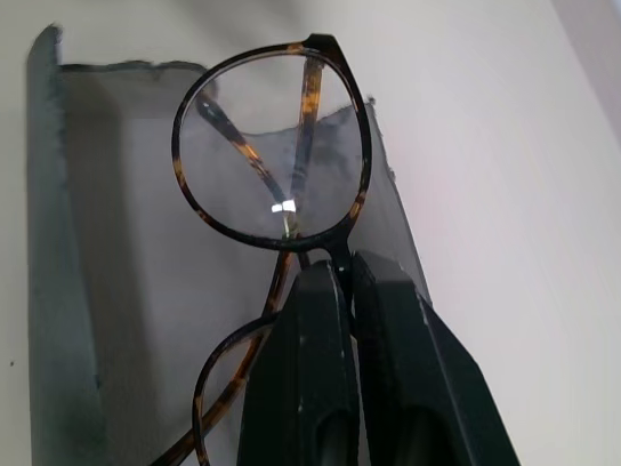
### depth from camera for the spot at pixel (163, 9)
About 17.8cm.

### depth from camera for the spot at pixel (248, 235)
About 11.5cm.

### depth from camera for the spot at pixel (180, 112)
About 11.9cm.

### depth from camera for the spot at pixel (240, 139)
About 12.6cm.

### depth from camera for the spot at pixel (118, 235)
About 13.0cm.

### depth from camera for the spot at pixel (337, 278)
About 9.2cm.

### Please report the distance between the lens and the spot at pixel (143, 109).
Roughly 14.3cm from the viewpoint.

